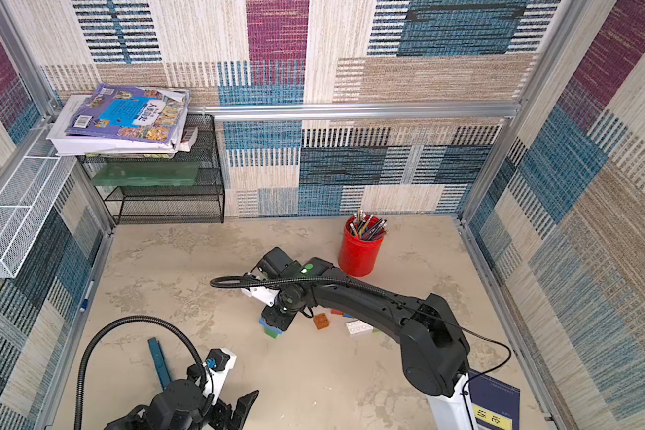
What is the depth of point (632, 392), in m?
0.70
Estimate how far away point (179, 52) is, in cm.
85.3
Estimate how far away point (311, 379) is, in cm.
89.7
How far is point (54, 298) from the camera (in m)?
0.97
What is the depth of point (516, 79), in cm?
92.5
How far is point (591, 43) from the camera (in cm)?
77.3
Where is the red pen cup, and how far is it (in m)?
(363, 236), 1.042 m
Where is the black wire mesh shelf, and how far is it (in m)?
(183, 185), 0.961 m
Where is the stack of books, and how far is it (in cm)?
(112, 121), 81.0 cm
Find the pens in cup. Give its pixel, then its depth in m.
(367, 227), 1.040 m
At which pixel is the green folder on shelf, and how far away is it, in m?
(103, 173), 1.027 m
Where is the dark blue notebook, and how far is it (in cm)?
(497, 406), 84.7 cm
